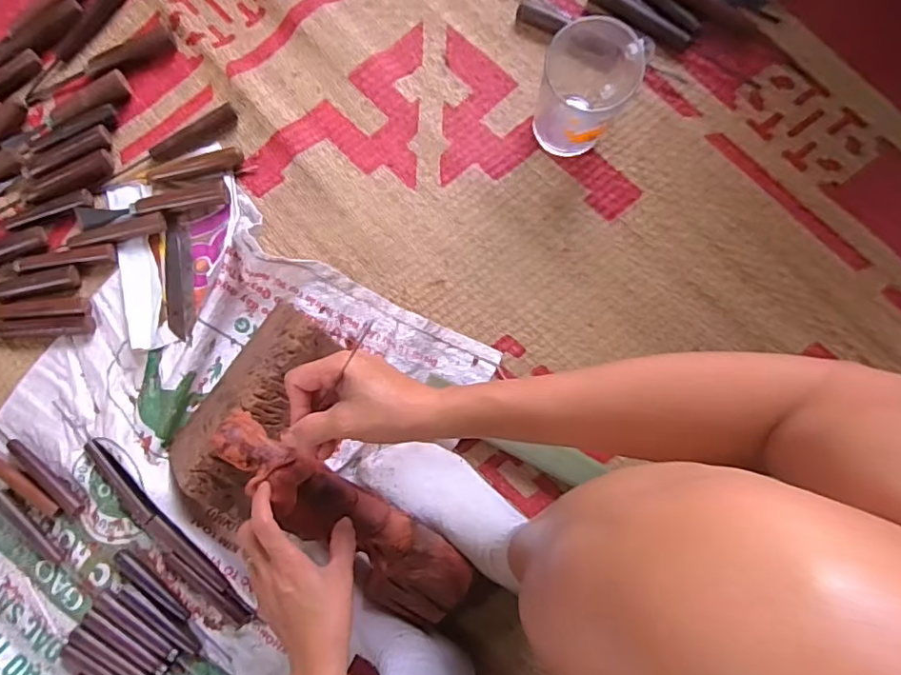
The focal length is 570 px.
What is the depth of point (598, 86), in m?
0.53
